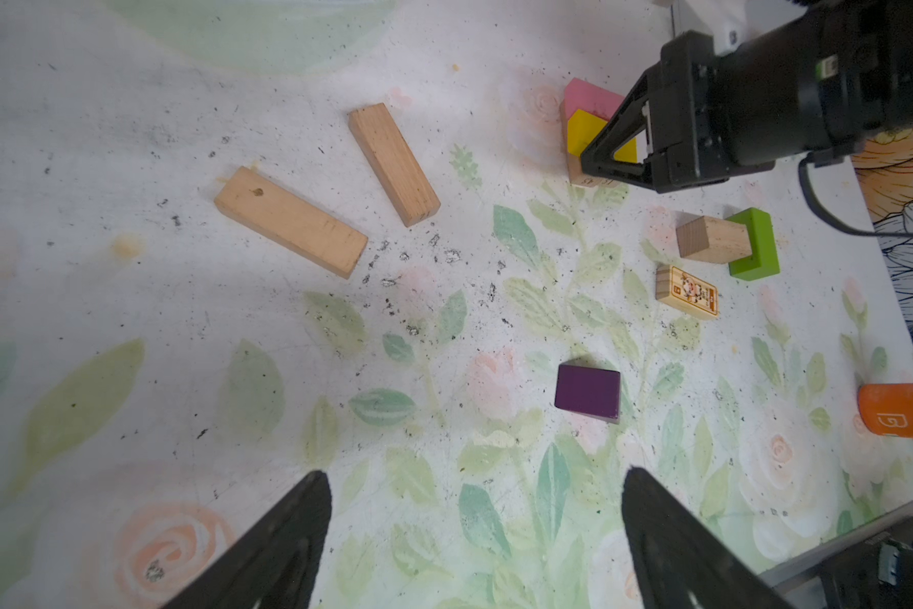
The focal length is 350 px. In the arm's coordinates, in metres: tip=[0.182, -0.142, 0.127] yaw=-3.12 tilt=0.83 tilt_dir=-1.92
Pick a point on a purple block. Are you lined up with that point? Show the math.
Purple block: at (587, 392)
Spot straight below the gripper: (398, 448)
Error right in the image ≈ 0.124 m
Error up in the image ≈ 0.030 m
Image right, in the arm's axes = (cos(yaw), sin(yaw)) = (cos(-3.12), sin(-3.12)) = (-1.000, -0.022)
Image up, in the arm's axes = (-sin(yaw), cos(yaw)) = (0.022, -1.000)
Move = error right × image right + error up × image up = 0.124 × (-1.000, -0.022) + 0.030 × (0.022, -1.000) = (-0.123, -0.033) m
Target = tip + move = (0.182, -0.142) + (-0.123, -0.033) = (0.059, -0.175) m
Length of the move = √((-0.123)² + (-0.033)²) = 0.127 m
Lined up (within 0.02 m)? 0.127 ≥ 0.02, so no
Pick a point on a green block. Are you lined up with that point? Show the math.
Green block: at (756, 243)
Spot straight below the gripper: (398, 448)
Error right in the image ≈ 0.328 m
Error up in the image ≈ 0.162 m
Image right, in the arm's axes = (cos(yaw), sin(yaw)) = (cos(-3.12), sin(-3.12)) = (-1.000, -0.022)
Image up, in the arm's axes = (-sin(yaw), cos(yaw)) = (0.022, -1.000)
Move = error right × image right + error up × image up = 0.328 × (-1.000, -0.022) + 0.162 × (0.022, -1.000) = (-0.324, -0.169) m
Target = tip + move = (0.182, -0.142) + (-0.324, -0.169) = (-0.142, -0.311) m
Length of the move = √((-0.324)² + (-0.169)²) = 0.365 m
Lined up (within 0.02 m)? 0.365 ≥ 0.02, so no
